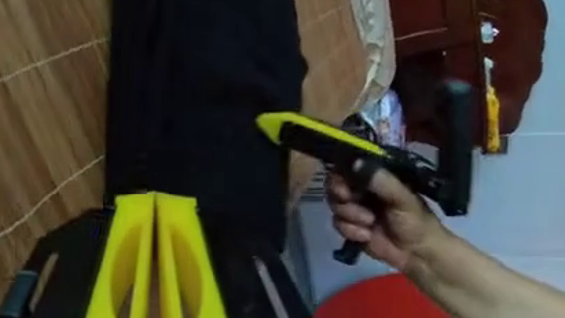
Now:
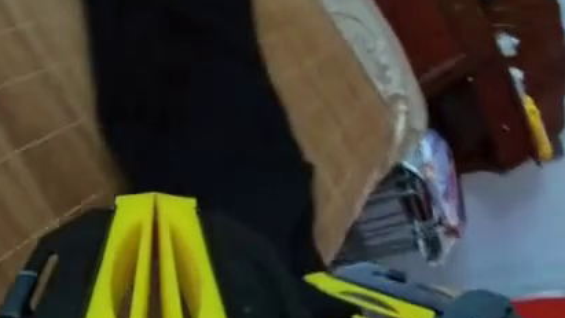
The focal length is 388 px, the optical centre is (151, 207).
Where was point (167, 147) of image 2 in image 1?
[178, 2]
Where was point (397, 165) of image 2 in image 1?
[356, 114]
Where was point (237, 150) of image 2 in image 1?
[244, 35]
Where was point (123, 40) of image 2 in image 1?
out of view
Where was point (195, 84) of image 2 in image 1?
out of view
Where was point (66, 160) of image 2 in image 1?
out of view
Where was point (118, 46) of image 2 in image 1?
out of view
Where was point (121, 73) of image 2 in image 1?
out of view
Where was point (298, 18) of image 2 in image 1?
out of view
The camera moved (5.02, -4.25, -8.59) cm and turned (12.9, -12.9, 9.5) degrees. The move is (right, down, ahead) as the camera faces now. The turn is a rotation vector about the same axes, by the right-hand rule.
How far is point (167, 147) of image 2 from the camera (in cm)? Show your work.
In image 1: (178, 2)
Lens distortion: too large to triangulate
Depth by eye ~ 39.0 cm
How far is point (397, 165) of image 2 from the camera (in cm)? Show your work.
In image 1: (356, 114)
Lens distortion: too large to triangulate
Depth by eye ~ 99.6 cm
